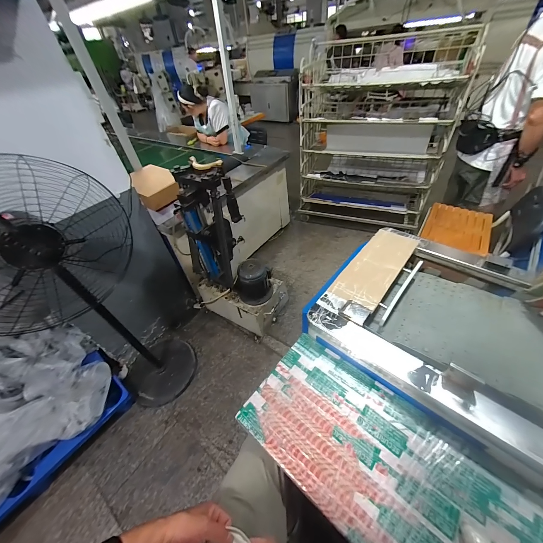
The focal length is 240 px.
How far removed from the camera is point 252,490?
0.554m

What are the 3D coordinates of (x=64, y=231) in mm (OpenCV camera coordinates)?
(-731, -142, 833)

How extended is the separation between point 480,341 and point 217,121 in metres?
2.248

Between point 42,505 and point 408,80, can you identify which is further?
point 408,80

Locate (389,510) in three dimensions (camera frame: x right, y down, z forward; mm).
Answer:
(243, 492, 486)

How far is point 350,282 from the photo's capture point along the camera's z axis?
81.3 centimetres

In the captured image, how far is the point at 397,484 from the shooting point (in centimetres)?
51.2

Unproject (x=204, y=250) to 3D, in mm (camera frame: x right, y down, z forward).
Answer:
(-355, -110, 1247)

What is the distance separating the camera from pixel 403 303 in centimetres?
82.7

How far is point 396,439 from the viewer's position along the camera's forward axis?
566 millimetres

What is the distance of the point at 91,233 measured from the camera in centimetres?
100.1

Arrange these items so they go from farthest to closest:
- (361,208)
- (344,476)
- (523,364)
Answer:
(361,208)
(523,364)
(344,476)

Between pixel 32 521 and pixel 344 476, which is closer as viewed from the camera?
pixel 344 476

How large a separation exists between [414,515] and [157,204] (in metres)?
1.483

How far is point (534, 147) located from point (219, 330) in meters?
2.011

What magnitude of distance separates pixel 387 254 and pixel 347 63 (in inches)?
64.18

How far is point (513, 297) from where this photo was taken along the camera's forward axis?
769 millimetres

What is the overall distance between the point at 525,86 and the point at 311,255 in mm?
1442

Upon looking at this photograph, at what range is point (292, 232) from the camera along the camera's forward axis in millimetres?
2340

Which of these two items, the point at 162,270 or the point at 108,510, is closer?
the point at 108,510

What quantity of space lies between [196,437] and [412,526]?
43.59 inches

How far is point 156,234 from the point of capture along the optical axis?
1.504 m

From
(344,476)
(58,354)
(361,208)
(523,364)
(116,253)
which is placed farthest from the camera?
(361,208)
